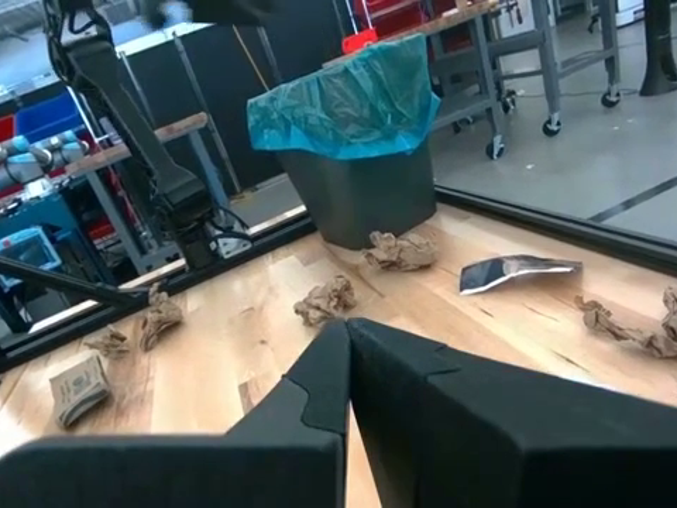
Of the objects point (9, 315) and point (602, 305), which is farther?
point (9, 315)

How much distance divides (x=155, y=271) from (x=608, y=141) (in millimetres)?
2958

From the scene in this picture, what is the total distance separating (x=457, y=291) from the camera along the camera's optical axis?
1.538 ft

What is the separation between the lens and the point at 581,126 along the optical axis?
3305 mm

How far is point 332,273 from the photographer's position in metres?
0.602

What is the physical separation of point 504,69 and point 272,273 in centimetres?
364.9

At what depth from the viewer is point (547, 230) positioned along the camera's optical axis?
506 millimetres

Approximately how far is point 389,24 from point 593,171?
247.8 centimetres

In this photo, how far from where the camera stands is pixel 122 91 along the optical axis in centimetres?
66.2

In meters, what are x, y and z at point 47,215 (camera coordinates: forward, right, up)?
(2.318, -1.567, 0.209)

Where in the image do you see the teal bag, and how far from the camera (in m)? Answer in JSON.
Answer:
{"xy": [344, 99], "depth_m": 0.545}

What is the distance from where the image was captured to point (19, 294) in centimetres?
244.2

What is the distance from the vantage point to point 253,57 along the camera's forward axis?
4.235 metres

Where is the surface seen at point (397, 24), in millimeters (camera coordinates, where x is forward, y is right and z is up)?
(4209, 522, 2086)

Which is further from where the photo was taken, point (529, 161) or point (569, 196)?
point (529, 161)

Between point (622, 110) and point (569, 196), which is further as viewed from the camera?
point (622, 110)

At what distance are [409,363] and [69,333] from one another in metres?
0.760

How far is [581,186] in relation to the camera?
2465mm
